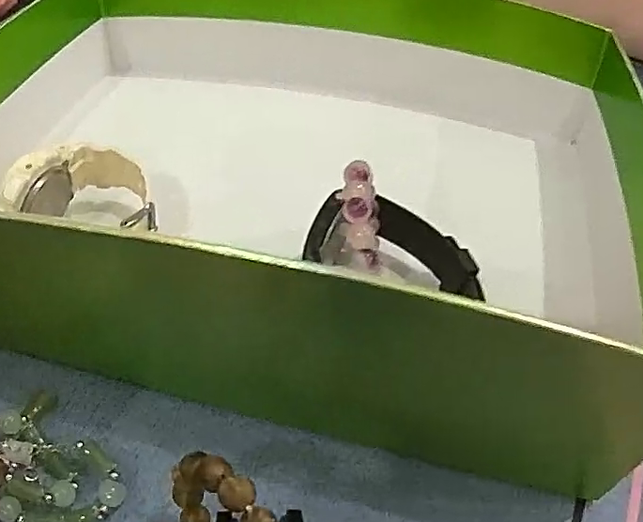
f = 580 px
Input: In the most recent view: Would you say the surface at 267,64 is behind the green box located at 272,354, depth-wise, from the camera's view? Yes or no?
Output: Yes
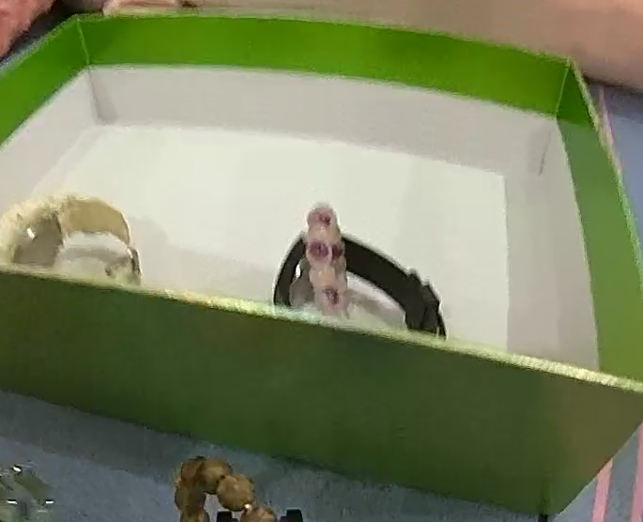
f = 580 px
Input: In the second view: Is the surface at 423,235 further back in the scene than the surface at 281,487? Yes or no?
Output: Yes
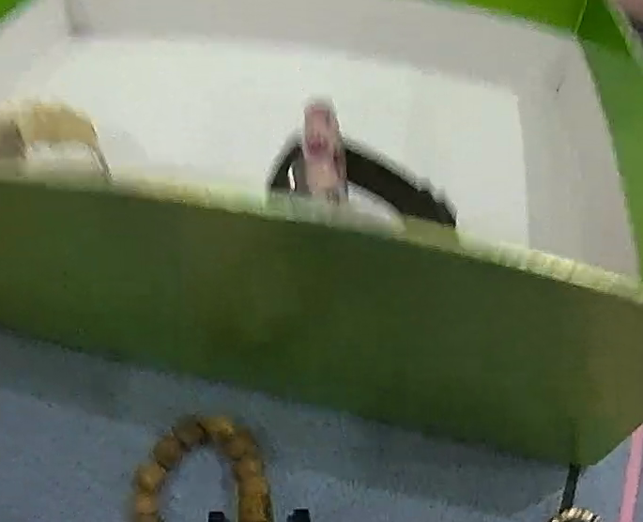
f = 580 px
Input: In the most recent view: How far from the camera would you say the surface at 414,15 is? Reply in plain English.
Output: The camera is separated from the surface at 414,15 by 261 millimetres.
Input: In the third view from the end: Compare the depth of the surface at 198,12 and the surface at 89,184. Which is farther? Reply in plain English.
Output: Of the surface at 198,12 and the surface at 89,184, the more remote from the camera is the surface at 198,12.
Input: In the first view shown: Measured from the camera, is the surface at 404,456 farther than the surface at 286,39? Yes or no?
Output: No
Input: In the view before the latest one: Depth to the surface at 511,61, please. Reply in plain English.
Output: Seen from the camera, the surface at 511,61 lies at a depth of 269 millimetres.
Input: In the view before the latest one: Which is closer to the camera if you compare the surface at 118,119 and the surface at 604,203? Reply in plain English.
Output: The surface at 118,119 and the surface at 604,203 differ in depth, and the closer of them is the surface at 604,203.
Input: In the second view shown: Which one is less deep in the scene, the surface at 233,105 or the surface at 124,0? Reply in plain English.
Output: When the surface at 233,105 and the surface at 124,0 are compared by distance to the camera, the closer is the surface at 233,105.
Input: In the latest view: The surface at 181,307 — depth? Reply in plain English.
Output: The surface at 181,307 has a depth from the camera of 132 millimetres.
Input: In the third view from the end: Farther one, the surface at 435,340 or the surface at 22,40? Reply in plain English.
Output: As for the surface at 435,340 and the surface at 22,40, the farther away is the surface at 22,40.
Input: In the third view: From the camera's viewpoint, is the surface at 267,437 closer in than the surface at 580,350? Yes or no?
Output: No
